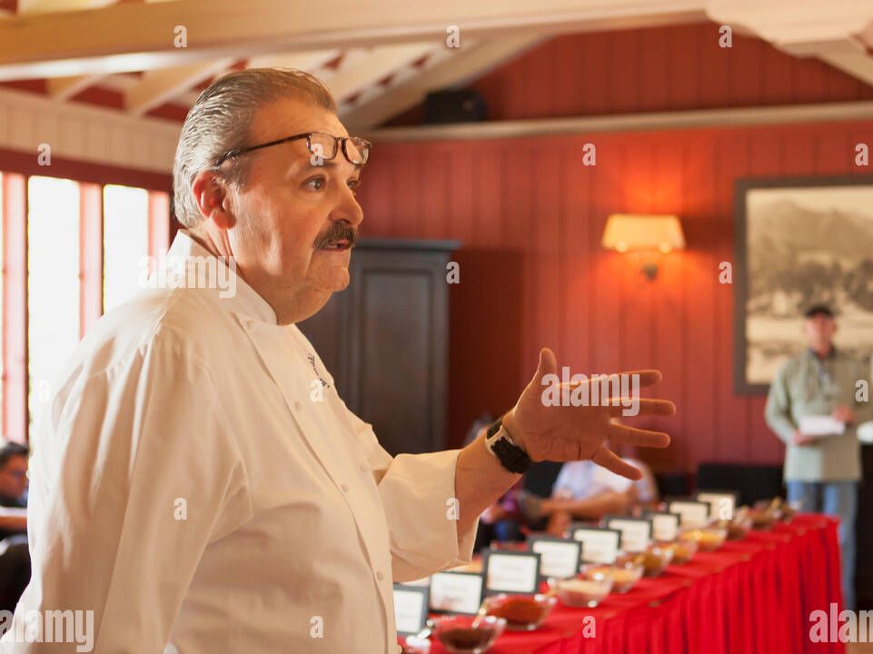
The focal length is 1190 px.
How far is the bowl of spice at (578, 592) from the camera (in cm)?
310.7
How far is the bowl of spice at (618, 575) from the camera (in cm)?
331.1
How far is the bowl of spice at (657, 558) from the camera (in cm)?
362.7
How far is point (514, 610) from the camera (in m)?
2.809
